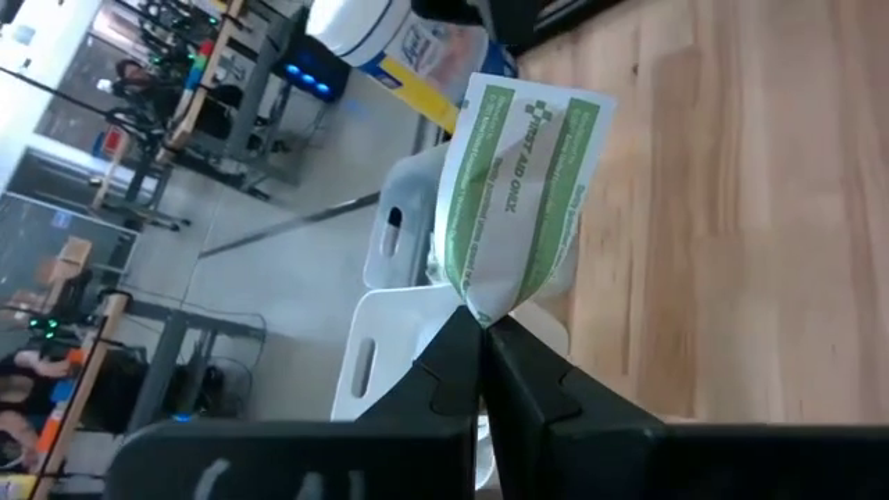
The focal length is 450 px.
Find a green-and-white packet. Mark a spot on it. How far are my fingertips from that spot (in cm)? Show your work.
Where the fingertips would meet: pixel (489, 332), depth ~ 11.0 cm
Green-and-white packet: pixel (532, 125), depth ~ 9.9 cm
Forward = object depth - fingertip depth = 9.9 - 11.0 = -1.1 cm
Right of the fingertips ~ 0.9 cm
Down from the fingertips ~ -4.7 cm
Total distance = sqrt(forward**2 + right**2 + down**2) = sqrt((-1.1)**2 + 0.9**2 + (-4.7)**2) = 4.9 cm
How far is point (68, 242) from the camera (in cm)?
398.8
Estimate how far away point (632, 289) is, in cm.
32.7
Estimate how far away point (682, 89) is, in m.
0.350
